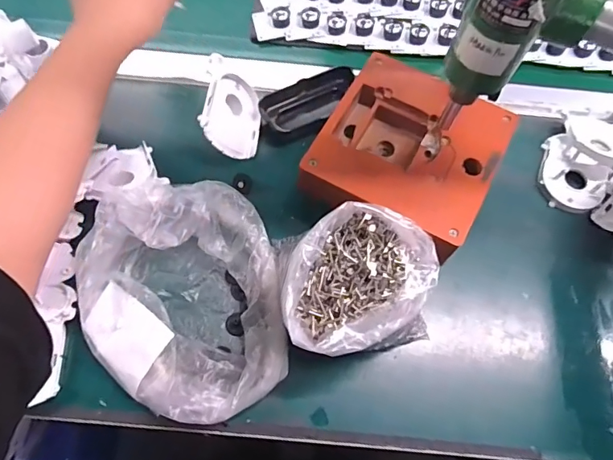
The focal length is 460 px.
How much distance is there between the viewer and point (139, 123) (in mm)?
528

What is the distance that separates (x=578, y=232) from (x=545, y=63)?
0.212 metres

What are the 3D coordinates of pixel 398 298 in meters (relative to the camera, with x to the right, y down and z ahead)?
(0.066, 0.049, 0.328)

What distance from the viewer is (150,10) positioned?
14.26 inches

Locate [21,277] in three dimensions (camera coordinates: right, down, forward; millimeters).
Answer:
(-166, 28, 266)

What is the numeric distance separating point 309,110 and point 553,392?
35.7 centimetres

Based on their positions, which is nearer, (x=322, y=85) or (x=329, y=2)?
(x=322, y=85)

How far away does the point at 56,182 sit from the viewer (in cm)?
29.4

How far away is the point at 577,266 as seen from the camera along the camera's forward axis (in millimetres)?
449

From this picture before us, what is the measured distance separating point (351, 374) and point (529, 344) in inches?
6.37

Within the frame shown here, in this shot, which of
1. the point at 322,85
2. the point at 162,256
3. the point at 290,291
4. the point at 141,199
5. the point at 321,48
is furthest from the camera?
the point at 321,48

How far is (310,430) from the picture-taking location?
1.227ft

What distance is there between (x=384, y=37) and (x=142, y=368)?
17.35 inches

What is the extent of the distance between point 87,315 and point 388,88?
0.335m

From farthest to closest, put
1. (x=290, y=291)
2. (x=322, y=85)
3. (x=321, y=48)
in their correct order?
(x=321, y=48) → (x=322, y=85) → (x=290, y=291)

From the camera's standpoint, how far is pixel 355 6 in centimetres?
55.2

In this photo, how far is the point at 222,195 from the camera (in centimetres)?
40.6

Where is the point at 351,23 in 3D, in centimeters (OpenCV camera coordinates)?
(5.3, -24.3, 53.8)

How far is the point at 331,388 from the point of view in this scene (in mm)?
387

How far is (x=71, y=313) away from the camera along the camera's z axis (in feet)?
1.281

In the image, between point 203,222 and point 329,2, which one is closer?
point 203,222

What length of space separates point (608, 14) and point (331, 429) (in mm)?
345

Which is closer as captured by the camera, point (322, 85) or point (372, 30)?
point (322, 85)
